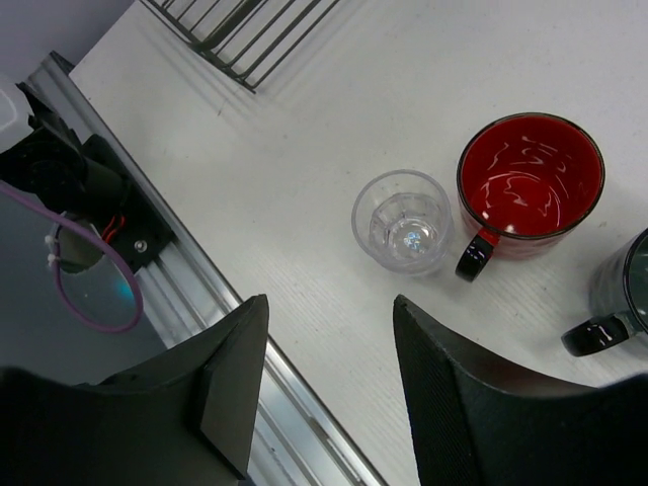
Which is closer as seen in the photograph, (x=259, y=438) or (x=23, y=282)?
(x=259, y=438)

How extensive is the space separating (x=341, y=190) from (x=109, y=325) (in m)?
0.290

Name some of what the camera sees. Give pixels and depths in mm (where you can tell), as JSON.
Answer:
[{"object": "red mug", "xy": [530, 182], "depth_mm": 325}, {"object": "dark mug", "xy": [628, 294], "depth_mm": 218}, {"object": "clear tumbler", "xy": [402, 222]}]

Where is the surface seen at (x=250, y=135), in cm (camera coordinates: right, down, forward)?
(-9.0, -12.6, 43.8)

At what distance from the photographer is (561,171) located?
0.289 metres

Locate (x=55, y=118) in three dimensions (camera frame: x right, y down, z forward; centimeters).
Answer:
(-26.4, -12.4, 37.5)

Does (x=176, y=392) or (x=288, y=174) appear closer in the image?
(x=176, y=392)

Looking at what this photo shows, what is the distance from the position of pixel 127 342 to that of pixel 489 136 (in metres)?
0.402

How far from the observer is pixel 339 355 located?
349 mm

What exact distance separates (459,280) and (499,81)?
190 millimetres

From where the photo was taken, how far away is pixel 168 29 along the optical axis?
0.521 m

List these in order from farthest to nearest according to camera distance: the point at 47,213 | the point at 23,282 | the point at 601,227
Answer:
the point at 23,282, the point at 47,213, the point at 601,227

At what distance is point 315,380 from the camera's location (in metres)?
0.350

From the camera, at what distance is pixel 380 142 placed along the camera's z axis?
386 mm

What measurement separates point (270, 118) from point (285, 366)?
10.23 inches

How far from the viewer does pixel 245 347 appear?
11.1 cm

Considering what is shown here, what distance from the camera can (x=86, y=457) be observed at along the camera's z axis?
4.9cm

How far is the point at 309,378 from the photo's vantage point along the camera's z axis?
1.155 ft
